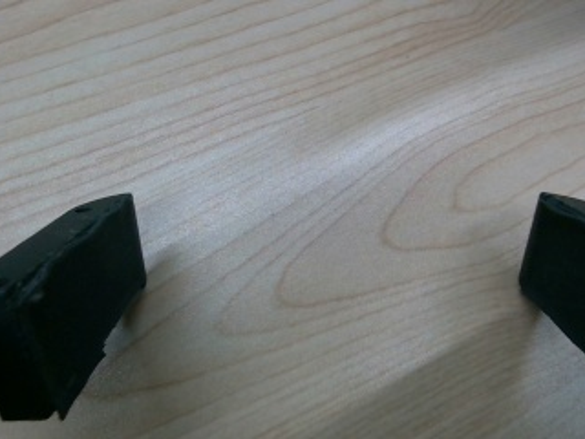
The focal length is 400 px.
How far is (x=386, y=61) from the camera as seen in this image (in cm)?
13.7

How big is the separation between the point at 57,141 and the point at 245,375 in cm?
9.5

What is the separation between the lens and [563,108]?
126 mm

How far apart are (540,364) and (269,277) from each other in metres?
0.075

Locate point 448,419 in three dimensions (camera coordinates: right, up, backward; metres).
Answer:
(0.039, -0.050, -0.097)

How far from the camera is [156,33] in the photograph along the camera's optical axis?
14.6 cm

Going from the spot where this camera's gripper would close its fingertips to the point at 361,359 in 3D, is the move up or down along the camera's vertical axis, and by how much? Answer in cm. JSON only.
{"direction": "down", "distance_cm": 3.4}

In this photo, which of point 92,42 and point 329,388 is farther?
point 92,42

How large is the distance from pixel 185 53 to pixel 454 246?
0.112 meters

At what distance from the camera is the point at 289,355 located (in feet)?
0.340

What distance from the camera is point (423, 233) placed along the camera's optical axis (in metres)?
0.115

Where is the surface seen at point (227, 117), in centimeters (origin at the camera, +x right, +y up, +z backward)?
(-2.1, 3.3, -13.1)

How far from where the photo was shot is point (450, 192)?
11.9 centimetres

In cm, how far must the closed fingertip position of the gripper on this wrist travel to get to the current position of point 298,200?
1.6

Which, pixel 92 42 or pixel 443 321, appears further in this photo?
pixel 92 42

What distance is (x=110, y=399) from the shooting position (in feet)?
0.329

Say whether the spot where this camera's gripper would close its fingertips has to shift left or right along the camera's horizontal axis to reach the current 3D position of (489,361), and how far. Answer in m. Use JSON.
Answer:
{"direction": "right", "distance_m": 0.038}

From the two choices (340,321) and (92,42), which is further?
(92,42)

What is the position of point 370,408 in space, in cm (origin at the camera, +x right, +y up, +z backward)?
(2.0, -4.7, -9.9)

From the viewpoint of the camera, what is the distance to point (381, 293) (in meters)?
0.109

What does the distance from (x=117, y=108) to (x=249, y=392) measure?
99 millimetres

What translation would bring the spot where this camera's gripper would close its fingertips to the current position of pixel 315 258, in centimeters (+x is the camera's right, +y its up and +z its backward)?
(-0.7, -0.9, -0.2)

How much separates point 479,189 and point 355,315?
55mm

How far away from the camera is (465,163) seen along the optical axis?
0.403 ft

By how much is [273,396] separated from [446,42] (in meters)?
0.128
